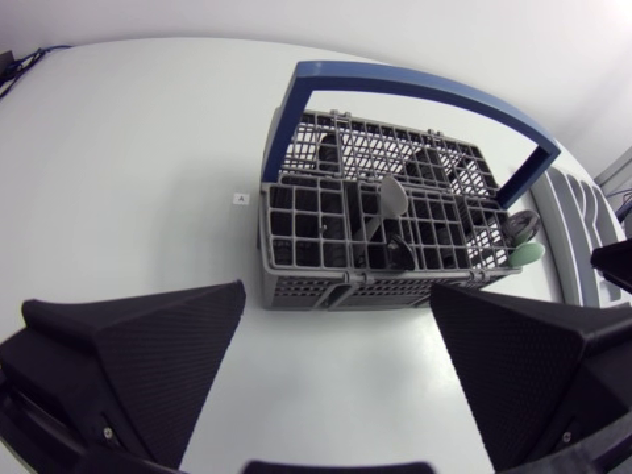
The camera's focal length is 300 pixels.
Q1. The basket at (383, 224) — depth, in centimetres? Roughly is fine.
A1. Estimated at 21 centimetres.

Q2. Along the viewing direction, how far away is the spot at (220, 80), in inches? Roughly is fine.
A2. It's 16 inches away.

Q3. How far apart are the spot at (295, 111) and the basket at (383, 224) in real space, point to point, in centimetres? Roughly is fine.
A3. 11 centimetres or so.

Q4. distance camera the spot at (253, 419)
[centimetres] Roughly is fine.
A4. Its depth is about 23 centimetres.

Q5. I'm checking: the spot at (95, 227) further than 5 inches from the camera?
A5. yes

